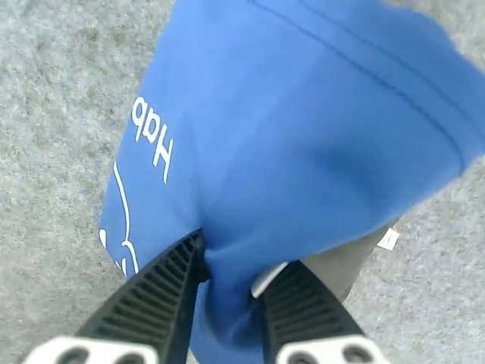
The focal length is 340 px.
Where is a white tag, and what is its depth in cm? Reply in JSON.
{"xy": [388, 242], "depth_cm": 24.9}
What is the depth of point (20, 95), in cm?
21.4
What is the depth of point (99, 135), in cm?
22.7
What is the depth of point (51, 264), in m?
0.241
